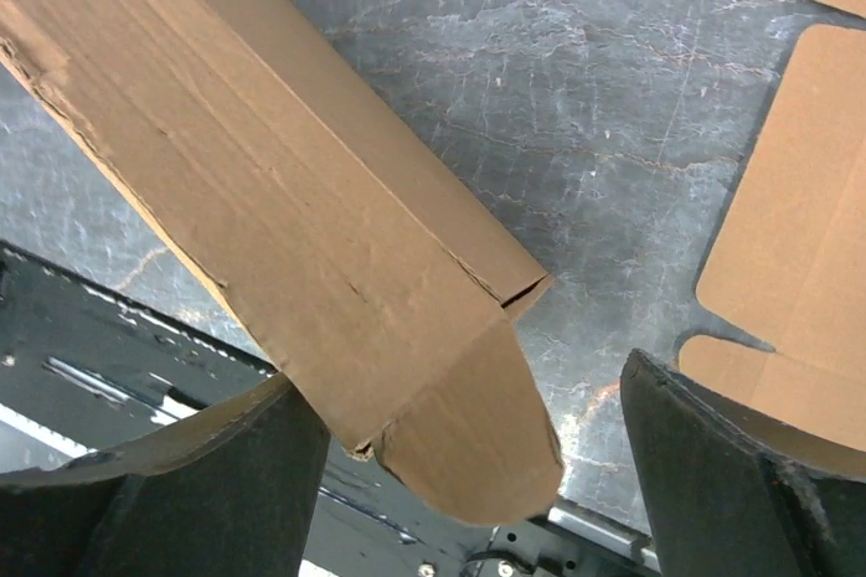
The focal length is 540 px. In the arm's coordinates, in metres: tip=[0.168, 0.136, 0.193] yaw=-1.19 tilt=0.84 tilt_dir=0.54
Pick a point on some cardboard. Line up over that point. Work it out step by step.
Cardboard: at (411, 384)
Where the gripper would land: (535, 307)
Error right in the image: about -0.009 m
Error up in the image: about 0.000 m
Image right, in the arm's axes = (cos(yaw), sin(yaw)) = (cos(-1.19), sin(-1.19)) = (0.372, -0.928)
Image up, in the arm's axes = (-sin(yaw), cos(yaw)) = (0.928, 0.372)
Move = error right * image right + error up * image up = -0.009 * (0.372, -0.928) + 0.000 * (0.928, 0.372) = (-0.003, 0.008) m
Goal = tip + move = (0.168, 0.136) + (-0.003, 0.008) = (0.165, 0.144) m
Distance to move = sqrt((-0.003)^2 + 0.008^2) = 0.009 m
Already lined up (within 0.02 m)? 0.009 < 0.02, so yes
